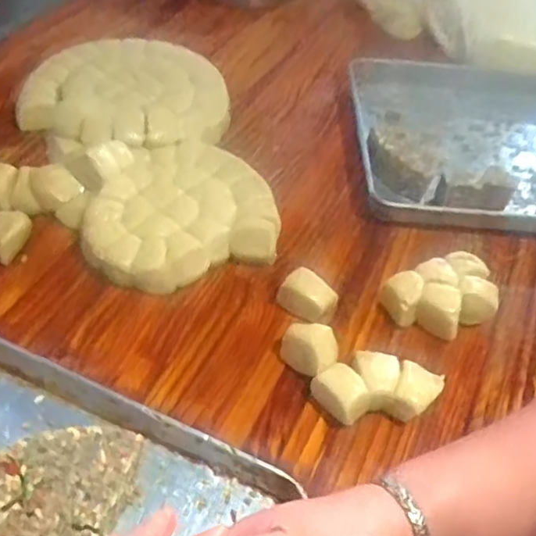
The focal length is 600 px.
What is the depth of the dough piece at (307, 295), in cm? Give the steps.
Edge pixels: (282, 282), (332, 317)
Actual span: about 7.8 cm
Span in the image = sqrt((332 - 282)^2 + (317 - 282)^2) = 61 px
Distance = focal length * actual span / span in the image = 600 * 7.8 / 61 = 76.7 cm
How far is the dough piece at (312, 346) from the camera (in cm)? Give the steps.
Edge pixels: (279, 351), (338, 351)
Actual span: about 7.0 cm
Span in the image = 338 - 279 = 59 px
Distance = focal length * actual span / span in the image = 600 * 7.0 / 59 = 71.2 cm
